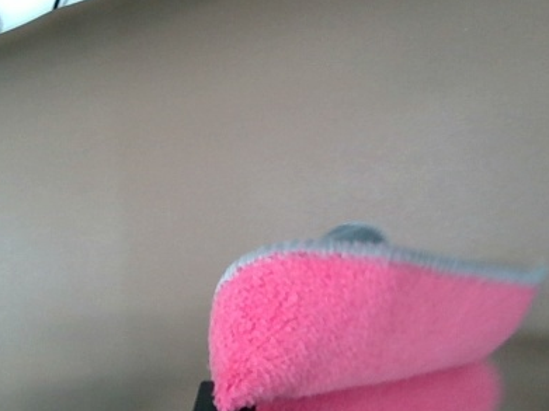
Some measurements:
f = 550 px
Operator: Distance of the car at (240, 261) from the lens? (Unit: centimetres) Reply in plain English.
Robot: I can't spot any car.
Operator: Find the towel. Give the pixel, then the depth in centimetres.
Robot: (362, 321), 15.7cm
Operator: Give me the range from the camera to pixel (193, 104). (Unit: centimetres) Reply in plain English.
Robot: Along the camera's viewing axis, pixel (193, 104) is 59.1cm out.
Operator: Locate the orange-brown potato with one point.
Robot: I don't see an orange-brown potato.
